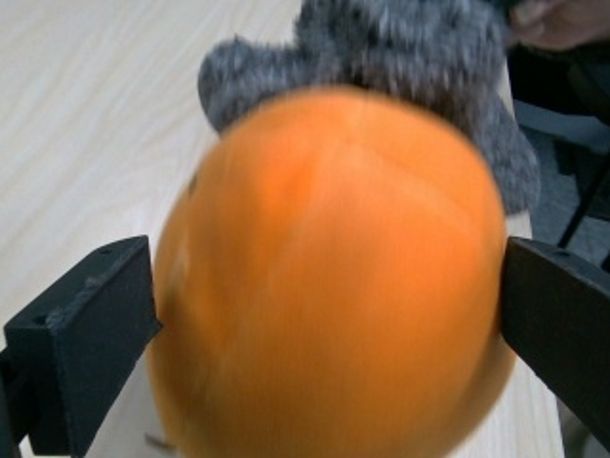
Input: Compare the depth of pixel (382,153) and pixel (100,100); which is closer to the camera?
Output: Pixel (382,153).
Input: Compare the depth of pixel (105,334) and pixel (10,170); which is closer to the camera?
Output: Pixel (105,334).
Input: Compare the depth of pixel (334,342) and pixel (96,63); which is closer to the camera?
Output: Pixel (334,342).
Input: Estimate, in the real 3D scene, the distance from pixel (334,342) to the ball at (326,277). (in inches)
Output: ~0.5 in.
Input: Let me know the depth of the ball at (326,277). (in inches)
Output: ~3.1 in.
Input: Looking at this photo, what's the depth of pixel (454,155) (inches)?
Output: ~3.6 in.
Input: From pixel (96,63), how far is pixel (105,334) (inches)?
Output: ~12.9 in.
